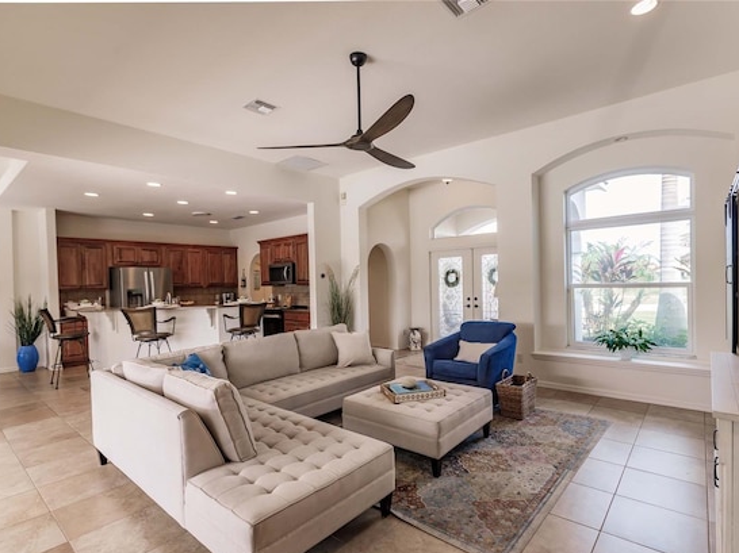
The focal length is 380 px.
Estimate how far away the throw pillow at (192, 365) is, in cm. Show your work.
Edges: (178, 365), (210, 372)
Real span ≈ 27.4 cm
Apparent span = √((210 − 178)² + (372 − 365)²) = 33 px
Depth = focal length × real span / apparent span = 380 × 27.4 / 33 = 315.5 cm
